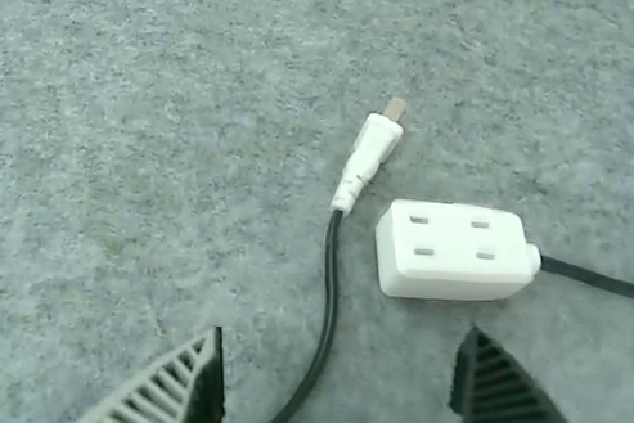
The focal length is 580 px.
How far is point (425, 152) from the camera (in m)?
0.221
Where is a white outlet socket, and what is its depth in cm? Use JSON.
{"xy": [453, 248], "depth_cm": 18.1}
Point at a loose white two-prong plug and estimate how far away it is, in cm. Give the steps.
Pixel: (373, 144)
Edges: (354, 148), (382, 162)
Size in pixels = √((382 - 354)² + (162 - 148)²) = 31 px
Real size ≈ 1.1 cm
Depth = focal length × real size / size in pixels = 580 × 1.1 / 31 = 20.6 cm
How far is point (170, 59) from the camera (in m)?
0.221
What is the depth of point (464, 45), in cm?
25.3
